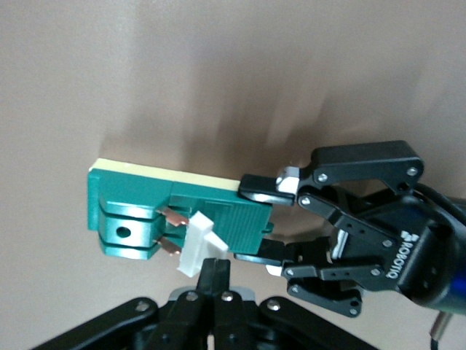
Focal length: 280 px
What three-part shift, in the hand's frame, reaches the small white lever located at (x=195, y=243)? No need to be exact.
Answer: 1 cm left / 2 cm up / 0 cm back.
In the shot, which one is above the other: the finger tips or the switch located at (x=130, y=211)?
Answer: The switch located at (x=130, y=211).
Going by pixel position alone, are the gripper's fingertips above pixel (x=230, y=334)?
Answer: Yes.
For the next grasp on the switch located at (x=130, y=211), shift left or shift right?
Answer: Left.
